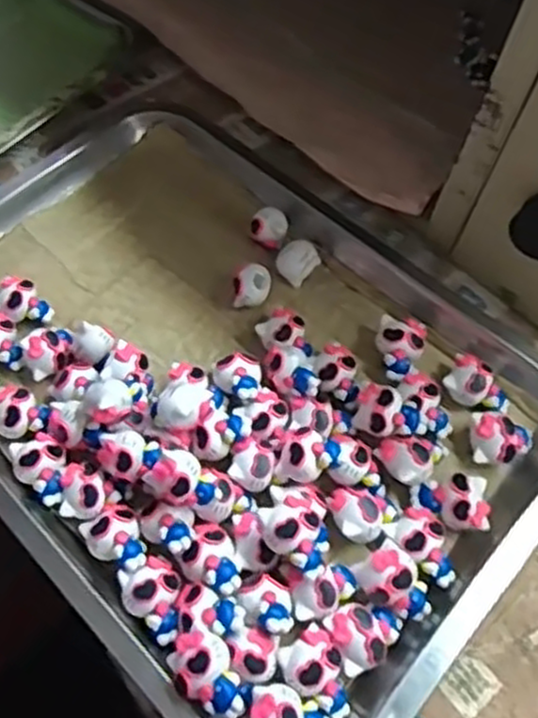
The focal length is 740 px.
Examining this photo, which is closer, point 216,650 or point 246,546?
point 216,650

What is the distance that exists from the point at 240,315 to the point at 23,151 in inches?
7.63

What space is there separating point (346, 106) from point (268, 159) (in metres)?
0.073

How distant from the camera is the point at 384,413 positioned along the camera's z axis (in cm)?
38.6

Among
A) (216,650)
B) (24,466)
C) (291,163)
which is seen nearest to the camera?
(216,650)

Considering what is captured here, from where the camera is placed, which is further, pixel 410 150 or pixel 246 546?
pixel 410 150

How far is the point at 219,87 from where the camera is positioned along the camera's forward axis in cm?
51.6

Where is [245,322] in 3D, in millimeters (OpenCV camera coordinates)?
(-14, -23, 434)

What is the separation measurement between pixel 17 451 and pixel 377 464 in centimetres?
18.0

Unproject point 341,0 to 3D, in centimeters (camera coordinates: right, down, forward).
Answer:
(5.9, -28.6, 56.9)

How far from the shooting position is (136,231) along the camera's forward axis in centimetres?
45.9

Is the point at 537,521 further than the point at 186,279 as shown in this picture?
No

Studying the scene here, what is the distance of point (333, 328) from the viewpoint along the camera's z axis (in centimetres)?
43.2

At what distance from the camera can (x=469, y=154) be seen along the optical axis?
1.337 feet

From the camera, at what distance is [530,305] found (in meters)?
0.447

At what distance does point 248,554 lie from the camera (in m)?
0.360

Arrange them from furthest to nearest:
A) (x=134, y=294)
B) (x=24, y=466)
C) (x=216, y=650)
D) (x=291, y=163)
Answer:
(x=291, y=163)
(x=134, y=294)
(x=24, y=466)
(x=216, y=650)

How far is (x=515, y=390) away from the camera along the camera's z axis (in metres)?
0.431

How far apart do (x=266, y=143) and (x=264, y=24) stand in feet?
0.389

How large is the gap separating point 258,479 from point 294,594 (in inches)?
2.08

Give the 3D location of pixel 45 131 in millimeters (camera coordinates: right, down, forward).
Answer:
(-154, -157, 482)

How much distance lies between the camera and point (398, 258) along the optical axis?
465 mm

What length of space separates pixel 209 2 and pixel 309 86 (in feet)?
0.393
